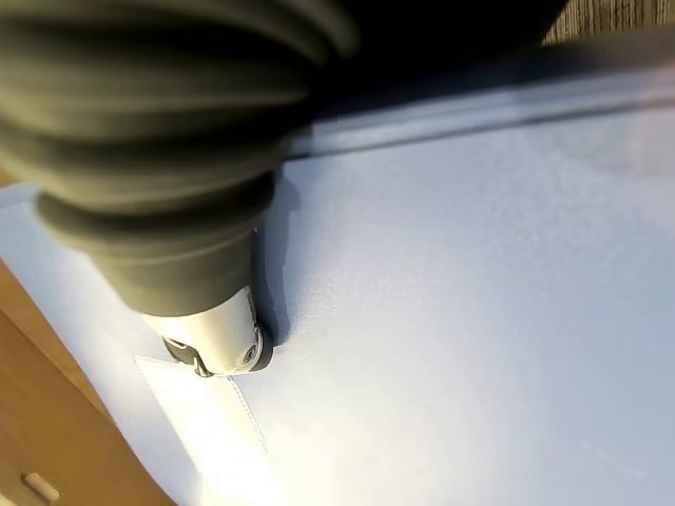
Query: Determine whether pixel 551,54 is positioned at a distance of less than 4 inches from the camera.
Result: yes
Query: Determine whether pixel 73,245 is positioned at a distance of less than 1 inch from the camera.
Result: no
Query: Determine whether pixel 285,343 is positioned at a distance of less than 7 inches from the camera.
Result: yes
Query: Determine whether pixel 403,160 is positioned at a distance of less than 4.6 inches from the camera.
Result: yes
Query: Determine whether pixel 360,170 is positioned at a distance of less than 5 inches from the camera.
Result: yes
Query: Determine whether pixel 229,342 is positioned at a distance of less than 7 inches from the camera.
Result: yes
